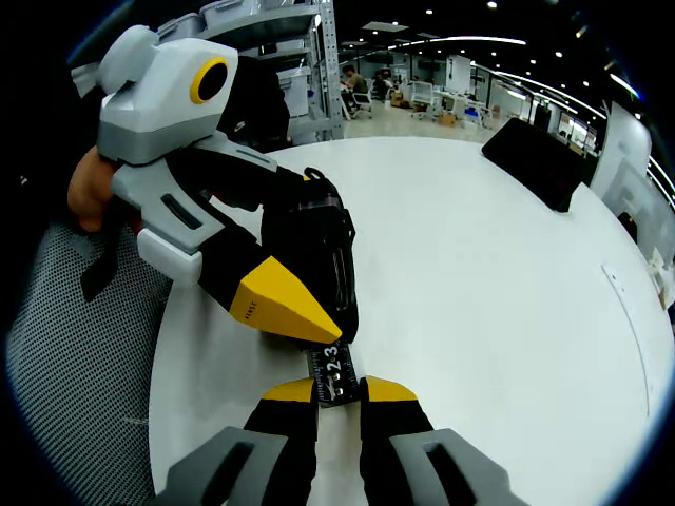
Operator: What's the z-distance of the point at (232, 425) from the camera? Answer in a sentence.
Robot: I'd estimate 4.3 inches.
Operator: Okay, the point at (402, 81) versus the dark steel blade located at (332, 371): which one's closer to the camera? Answer in a sentence.
Robot: The dark steel blade located at (332, 371) is in front.
Operator: Farther one, the point at (482, 343) or the point at (476, 218)? Answer in a sentence.
Robot: I think the point at (476, 218).
Operator: What's the depth of the point at (431, 186) in this frame? Tell me briefly.
Robot: About 10.8 inches.
Operator: is the point at (481, 253) further away than 13 inches from cam
Robot: Nope
Operator: Say the depth of the point at (473, 134). Tell me briefly.
Robot: 106.6 inches from the camera.
